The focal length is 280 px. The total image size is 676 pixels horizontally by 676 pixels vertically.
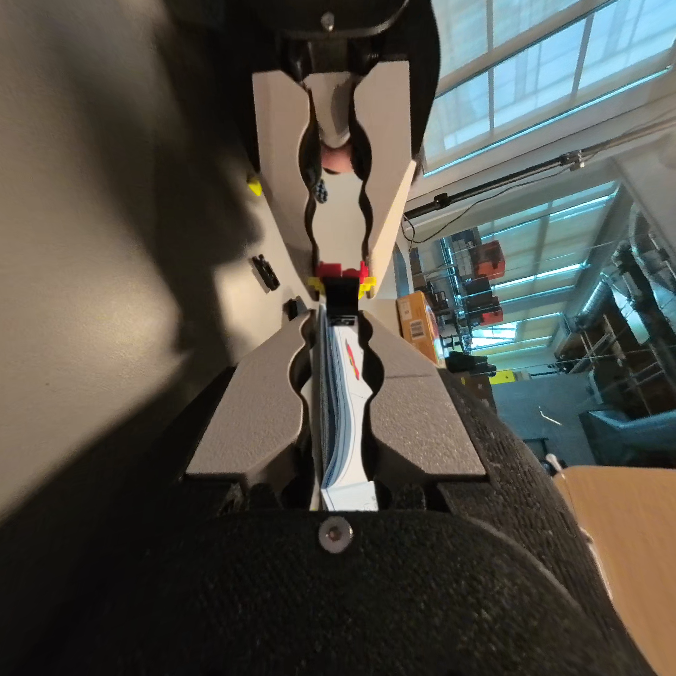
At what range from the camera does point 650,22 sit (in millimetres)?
2193

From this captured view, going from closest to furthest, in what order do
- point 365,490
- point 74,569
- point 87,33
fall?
point 74,569 → point 87,33 → point 365,490

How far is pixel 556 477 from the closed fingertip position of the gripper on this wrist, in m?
0.382

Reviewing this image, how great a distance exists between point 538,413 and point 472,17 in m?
5.257

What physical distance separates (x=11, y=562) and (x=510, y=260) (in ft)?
18.340

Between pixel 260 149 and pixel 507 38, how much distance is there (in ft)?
11.183

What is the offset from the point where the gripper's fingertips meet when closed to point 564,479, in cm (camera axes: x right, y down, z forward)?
(27.7, 18.6, 19.3)

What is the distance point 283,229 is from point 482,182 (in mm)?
3770

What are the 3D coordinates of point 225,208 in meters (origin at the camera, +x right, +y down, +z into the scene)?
(-0.061, -0.071, 0.155)

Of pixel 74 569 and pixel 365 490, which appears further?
pixel 365 490

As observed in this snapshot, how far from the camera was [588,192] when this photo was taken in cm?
351.6

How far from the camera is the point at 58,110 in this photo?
0.303 ft

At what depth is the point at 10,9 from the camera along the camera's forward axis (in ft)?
0.283

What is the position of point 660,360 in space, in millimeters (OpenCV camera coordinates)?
(3796, 267, 3337)

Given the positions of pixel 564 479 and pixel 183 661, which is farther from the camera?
pixel 564 479

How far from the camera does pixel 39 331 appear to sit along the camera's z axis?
78 millimetres

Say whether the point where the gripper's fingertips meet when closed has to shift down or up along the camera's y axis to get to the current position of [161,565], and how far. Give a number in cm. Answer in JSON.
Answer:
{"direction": "down", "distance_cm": 5.1}

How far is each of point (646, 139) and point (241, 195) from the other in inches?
158.73

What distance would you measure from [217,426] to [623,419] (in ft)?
20.206

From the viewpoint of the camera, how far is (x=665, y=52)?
92.70 inches

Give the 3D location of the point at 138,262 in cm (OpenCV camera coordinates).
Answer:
(-7.5, -2.8, 10.6)

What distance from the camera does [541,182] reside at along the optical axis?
296.8 centimetres

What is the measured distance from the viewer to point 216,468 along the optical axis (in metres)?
0.065

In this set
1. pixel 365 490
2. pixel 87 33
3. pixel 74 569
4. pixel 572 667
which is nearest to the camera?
pixel 572 667

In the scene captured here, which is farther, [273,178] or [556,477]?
[556,477]

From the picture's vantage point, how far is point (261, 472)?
6.5cm

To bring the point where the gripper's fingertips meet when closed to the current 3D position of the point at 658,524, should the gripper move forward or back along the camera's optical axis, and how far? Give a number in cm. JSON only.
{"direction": "forward", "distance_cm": 15.6}
